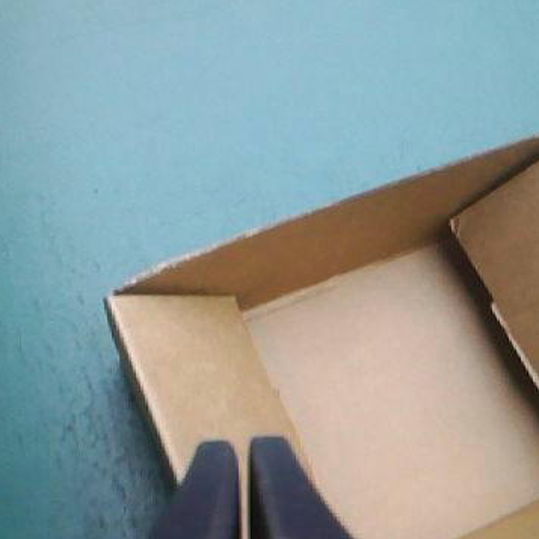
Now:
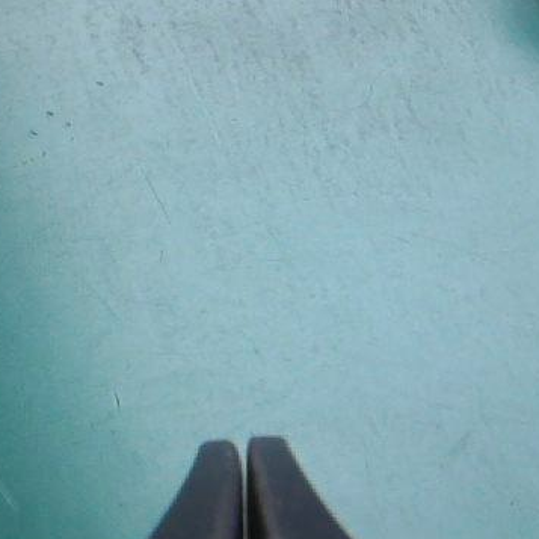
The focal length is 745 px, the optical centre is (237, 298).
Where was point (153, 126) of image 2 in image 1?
out of view
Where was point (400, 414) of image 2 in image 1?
out of view
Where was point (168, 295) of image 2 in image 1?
out of view
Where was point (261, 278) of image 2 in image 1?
out of view
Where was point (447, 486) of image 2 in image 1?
out of view
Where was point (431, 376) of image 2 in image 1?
out of view
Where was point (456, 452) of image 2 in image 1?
out of view
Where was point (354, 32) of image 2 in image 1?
hidden
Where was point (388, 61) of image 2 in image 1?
out of view
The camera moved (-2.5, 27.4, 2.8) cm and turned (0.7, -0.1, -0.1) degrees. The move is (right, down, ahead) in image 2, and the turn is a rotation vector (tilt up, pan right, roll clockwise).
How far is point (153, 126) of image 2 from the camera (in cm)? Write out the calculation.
In image 1: out of view, so can't triangulate
Depth by eye ≈ 36.4 cm
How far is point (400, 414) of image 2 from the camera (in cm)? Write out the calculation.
In image 1: out of view, so can't triangulate
Depth by eye ≈ 31.7 cm
